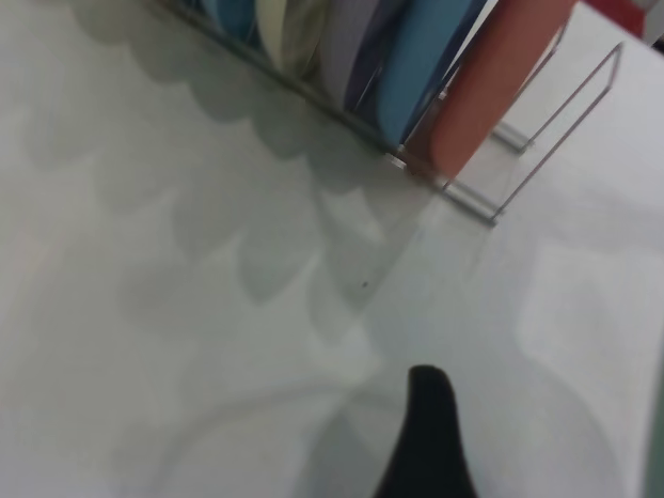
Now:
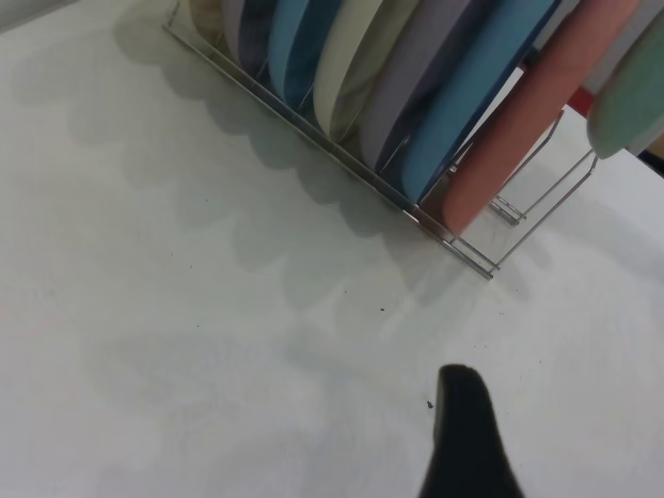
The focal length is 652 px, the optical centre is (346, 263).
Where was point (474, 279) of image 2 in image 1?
[474, 228]
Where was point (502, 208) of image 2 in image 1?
[504, 136]
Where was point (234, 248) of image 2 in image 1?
[172, 226]
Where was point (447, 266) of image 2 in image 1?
[442, 216]
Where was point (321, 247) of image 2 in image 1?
[285, 211]
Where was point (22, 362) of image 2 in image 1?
out of view
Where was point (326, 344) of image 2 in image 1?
[294, 334]
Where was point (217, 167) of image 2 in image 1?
[147, 124]
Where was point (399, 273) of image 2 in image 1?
[383, 231]
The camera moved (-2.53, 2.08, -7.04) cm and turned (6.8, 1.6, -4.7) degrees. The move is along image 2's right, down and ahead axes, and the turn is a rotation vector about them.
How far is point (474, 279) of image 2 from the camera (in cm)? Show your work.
In image 1: (474, 228)
Lens distortion: small
Without the rotation = (474, 228) rotated by (-6.8, -1.6, 4.7) degrees = (455, 315)
Parallax in y = 315 − 279 = 36 px
Pixels from centre = 315 − 263 = 52 px
Depth = (focal length × move down − pixels from centre × move ahead) ÷ parallax = (652 × 2.08 − 52 × (-7.04)) ÷ 36 = (1356.16 − (-366.08)) ÷ 36 = 1722.24 ÷ 36 = 47.8 cm
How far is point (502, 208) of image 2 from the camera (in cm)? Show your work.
In image 1: (504, 136)
Lens distortion: small
Without the rotation = (504, 136) rotated by (-6.8, -1.6, 4.7) degrees = (489, 228)
Parallax in y = 228 − 208 = 20 px
Pixels from centre = 228 − 263 = -35 px
Depth = (focal length × move down − pixels from centre × move ahead) ÷ parallax = (652 × 2.08 − (-35) × (-7.04)) ÷ 20 = (1356.16 − 246.4) ÷ 20 = 1109.76 ÷ 20 = 55.5 cm
